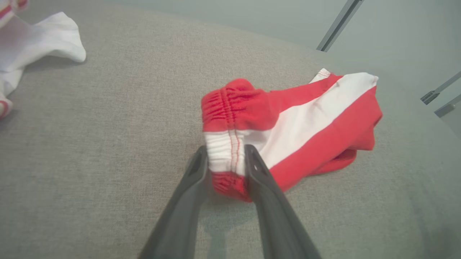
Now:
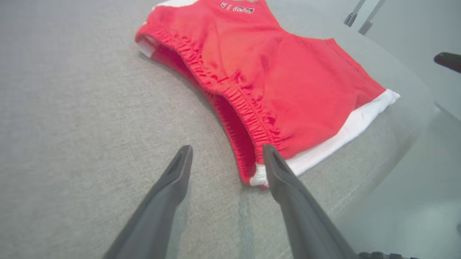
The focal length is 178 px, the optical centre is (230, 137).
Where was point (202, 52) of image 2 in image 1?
hidden
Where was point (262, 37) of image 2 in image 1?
hidden
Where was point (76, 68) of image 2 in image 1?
[197, 87]
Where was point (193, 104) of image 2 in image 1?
hidden
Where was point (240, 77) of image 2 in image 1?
hidden
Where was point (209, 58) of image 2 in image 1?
hidden
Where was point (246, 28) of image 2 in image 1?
hidden
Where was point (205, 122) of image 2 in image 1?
hidden
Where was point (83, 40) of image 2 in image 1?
[204, 64]
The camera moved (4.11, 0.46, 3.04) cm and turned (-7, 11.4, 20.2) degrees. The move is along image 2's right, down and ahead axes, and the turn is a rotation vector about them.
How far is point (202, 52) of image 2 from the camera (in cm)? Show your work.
In image 1: hidden, so can't triangulate
Depth by eye ≈ 18.2 cm
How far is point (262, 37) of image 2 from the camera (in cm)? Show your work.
In image 1: hidden, so can't triangulate
Depth by eye ≈ 25.6 cm
